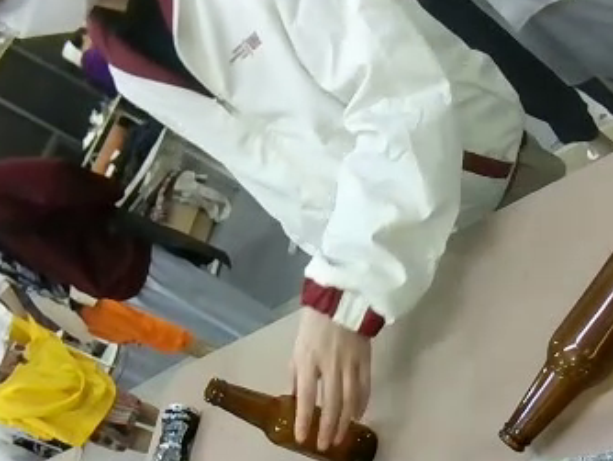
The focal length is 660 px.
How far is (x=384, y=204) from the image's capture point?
639mm

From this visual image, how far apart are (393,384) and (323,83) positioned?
33.4 cm

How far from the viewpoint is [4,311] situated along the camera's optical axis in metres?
2.42

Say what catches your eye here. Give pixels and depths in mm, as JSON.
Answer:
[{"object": "black can", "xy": [177, 439], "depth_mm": 1058}]

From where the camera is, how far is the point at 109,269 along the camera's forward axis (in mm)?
2082

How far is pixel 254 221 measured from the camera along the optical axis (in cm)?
338.4

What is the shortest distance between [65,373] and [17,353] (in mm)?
208

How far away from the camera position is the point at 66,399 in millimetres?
2427

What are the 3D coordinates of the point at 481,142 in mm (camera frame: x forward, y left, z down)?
(806, -216, -112)

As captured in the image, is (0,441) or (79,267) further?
(0,441)

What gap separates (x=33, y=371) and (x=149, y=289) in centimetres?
59.4

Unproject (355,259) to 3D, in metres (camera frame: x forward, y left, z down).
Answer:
(0.639, -0.047, 0.028)

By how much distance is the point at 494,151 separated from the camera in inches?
32.08

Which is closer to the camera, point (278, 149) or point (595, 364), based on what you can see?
point (595, 364)

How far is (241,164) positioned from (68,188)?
1305 millimetres

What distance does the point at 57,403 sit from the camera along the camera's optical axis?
239.6 centimetres

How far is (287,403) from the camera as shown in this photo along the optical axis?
667 mm
